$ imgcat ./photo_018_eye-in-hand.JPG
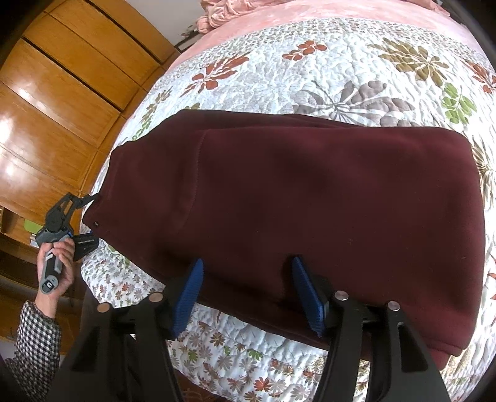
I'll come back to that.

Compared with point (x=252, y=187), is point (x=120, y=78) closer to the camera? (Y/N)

N

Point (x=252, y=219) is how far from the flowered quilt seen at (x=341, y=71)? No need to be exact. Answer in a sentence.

Going straight from the flowered quilt seen at (x=341, y=71) to point (x=252, y=219) covers 229 millimeters.

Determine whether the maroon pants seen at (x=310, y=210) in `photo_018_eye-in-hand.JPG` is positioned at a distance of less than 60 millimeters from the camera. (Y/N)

N

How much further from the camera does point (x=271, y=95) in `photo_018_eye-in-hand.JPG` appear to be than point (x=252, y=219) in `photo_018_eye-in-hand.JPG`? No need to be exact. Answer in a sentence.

The depth of point (x=271, y=95) in `photo_018_eye-in-hand.JPG` minus the depth of point (x=252, y=219) in `photo_018_eye-in-hand.JPG` comes out to 78 millimeters.

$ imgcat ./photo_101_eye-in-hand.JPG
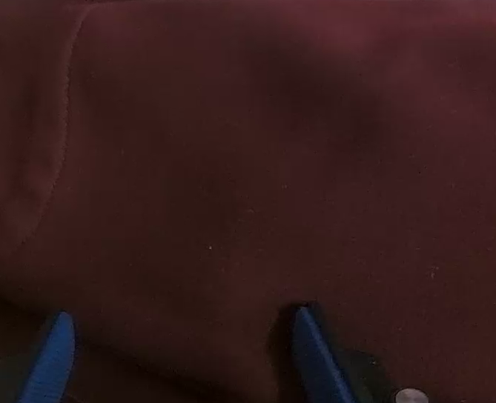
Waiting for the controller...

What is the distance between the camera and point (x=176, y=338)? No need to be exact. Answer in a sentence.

The range from the camera to point (x=176, y=338) is 129 millimeters.

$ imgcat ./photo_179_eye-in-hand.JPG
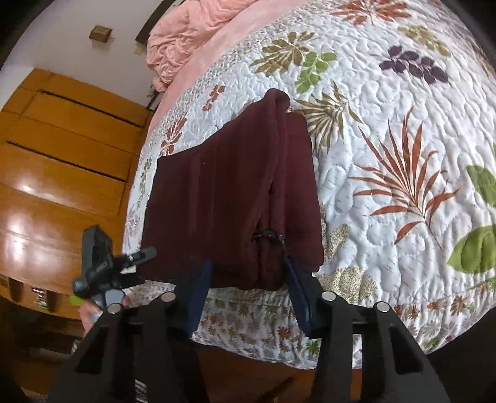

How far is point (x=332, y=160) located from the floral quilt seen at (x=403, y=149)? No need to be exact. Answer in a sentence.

The distance from point (x=332, y=160) to the floral quilt seen at (x=403, y=149) is 70 millimeters.

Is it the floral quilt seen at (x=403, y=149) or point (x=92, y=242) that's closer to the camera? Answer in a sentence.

Of the floral quilt seen at (x=403, y=149) and point (x=92, y=242), the shallower in depth is the floral quilt seen at (x=403, y=149).

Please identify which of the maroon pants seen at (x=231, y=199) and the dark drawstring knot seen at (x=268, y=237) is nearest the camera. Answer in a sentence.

Between the dark drawstring knot seen at (x=268, y=237) and the maroon pants seen at (x=231, y=199), the nearer to the camera turns out to be the dark drawstring knot.

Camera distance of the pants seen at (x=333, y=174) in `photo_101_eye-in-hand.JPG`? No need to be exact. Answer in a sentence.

The depth of the pants seen at (x=333, y=174) in `photo_101_eye-in-hand.JPG` is 128 millimeters.

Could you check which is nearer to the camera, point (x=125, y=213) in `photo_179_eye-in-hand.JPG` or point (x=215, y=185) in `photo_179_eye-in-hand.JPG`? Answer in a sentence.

Weighing point (x=125, y=213) in `photo_179_eye-in-hand.JPG` against point (x=215, y=185) in `photo_179_eye-in-hand.JPG` for camera distance, the nearer is point (x=215, y=185) in `photo_179_eye-in-hand.JPG`.

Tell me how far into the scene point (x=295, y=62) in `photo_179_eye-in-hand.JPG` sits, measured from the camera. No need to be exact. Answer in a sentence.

The z-distance from the camera to point (x=295, y=62) in `photo_179_eye-in-hand.JPG` is 229 millimeters.

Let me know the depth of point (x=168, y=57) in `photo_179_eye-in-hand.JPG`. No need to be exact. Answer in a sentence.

As far as I can tell, point (x=168, y=57) in `photo_179_eye-in-hand.JPG` is 894 millimeters from the camera.

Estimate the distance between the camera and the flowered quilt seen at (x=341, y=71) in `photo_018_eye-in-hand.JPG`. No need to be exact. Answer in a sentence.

Relative to the camera, the flowered quilt seen at (x=341, y=71) in `photo_018_eye-in-hand.JPG` sits at a depth of 179 millimeters.

